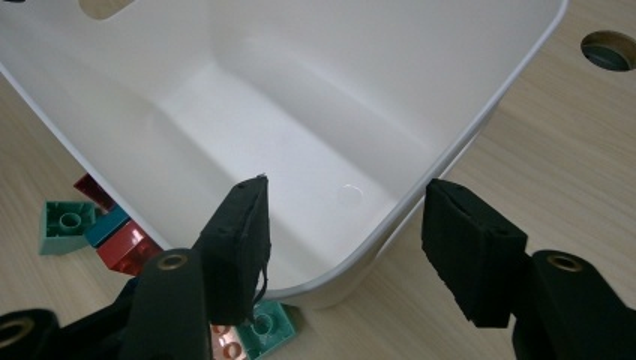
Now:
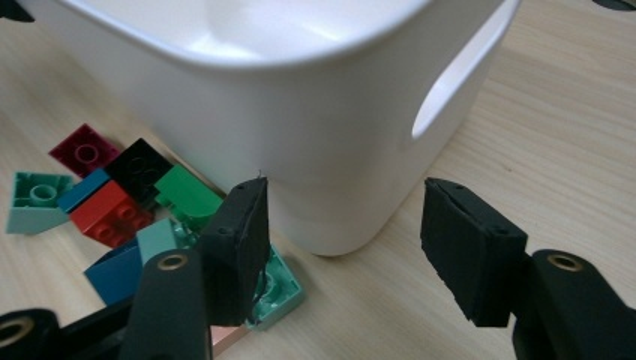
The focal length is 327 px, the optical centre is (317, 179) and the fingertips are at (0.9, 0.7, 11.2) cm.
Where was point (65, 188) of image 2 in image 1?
[89, 217]
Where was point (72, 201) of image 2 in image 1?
[99, 236]
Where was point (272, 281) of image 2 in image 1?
[270, 319]
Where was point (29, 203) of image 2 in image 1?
[58, 231]
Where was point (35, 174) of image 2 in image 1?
[62, 203]
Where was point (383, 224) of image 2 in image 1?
[368, 271]
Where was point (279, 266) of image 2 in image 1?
[277, 306]
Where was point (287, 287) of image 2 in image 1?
[283, 327]
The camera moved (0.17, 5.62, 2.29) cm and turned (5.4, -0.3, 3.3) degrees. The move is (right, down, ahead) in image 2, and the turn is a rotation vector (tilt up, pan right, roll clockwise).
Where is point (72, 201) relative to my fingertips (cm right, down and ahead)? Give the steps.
Same point in image 1: (99, 236)
Lens distortion: small
Corrected for the turn = (99, 236) rotated by (-5.4, 0.3, -3.3) degrees = (101, 281)
Disparity in y = 281 - 201 = 80 px
Pixels from centre = 281 - 179 = 102 px
Depth = (focal length × move down - pixels from centre × move ahead) / disparity = (327 × 5.62 - 102 × 2.29) / 80 = (1837.74 - 233.58) / 80 = 1604.16 / 80 = 20.1 cm
Right of the camera = (x - centre x) × depth / focal length = (72 - 317) × 20.1 / 327 = -15.1 cm
Down from the camera = (y - centre y) × depth / focal length = (201 - 179) × 20.1 / 327 = 1.4 cm
Offset = (right, down, depth) - fingertips = (-15.1, 1.4, 20.1) - (0.9, 0.7, 11.2) = (-16.0, 0.7, 8.9) cm
Is that point where the fingertips would close? no
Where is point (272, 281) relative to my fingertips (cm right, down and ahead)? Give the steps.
Same point in image 1: (270, 319)
Lens distortion: small
Corrected for the turn = (270, 319) rotated by (-5.4, 0.3, -3.3) degrees = (279, 360)
Disparity in y = 360 - 281 = 79 px
Pixels from centre = 360 - 179 = 181 px
Depth = (focal length × move down - pixels from centre × move ahead) / disparity = (327 × 5.62 - 181 × 2.29) / 79 = (1837.74 - 414.49) / 79 = 1423.25 / 79 = 18.0 cm
Right of the camera = (x - centre x) × depth / focal length = (272 - 317) × 18.0 / 327 = -2.5 cm
Down from the camera = (y - centre y) × depth / focal length = (281 - 179) × 18.0 / 327 = 5.6 cm
Offset = (right, down, depth) - fingertips = (-2.5, 5.6, 18.0) - (0.9, 0.7, 11.2) = (-3.4, 4.9, 6.8) cm
Is that point where the fingertips would close? no
